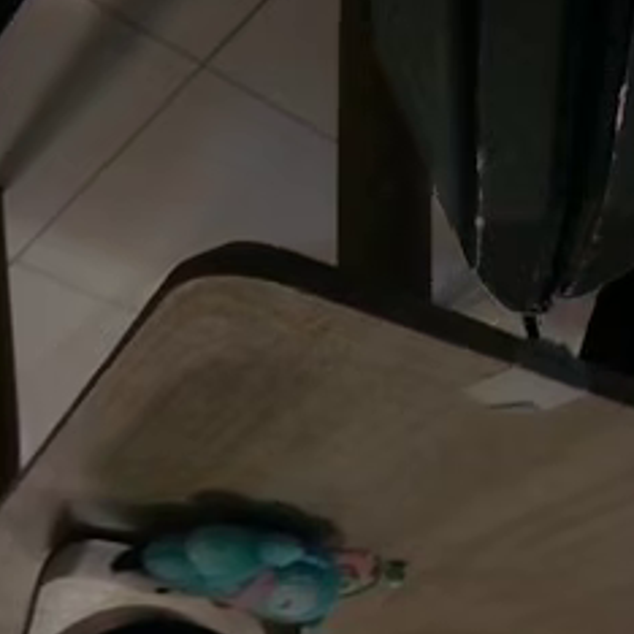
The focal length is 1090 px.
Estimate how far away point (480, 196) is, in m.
0.09
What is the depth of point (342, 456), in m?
0.44
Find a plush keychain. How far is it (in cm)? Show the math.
Position in the image: (275, 575)
Edges: (257, 612), (276, 533)
Size in pixels = sqrt((276 - 257)^2 + (612 - 533)^2) = 81 px
Real size: about 3.8 cm
Depth = focal length * real size / size in pixels = 1090 * 3.8 / 81 = 51.1 cm
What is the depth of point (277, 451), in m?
0.44
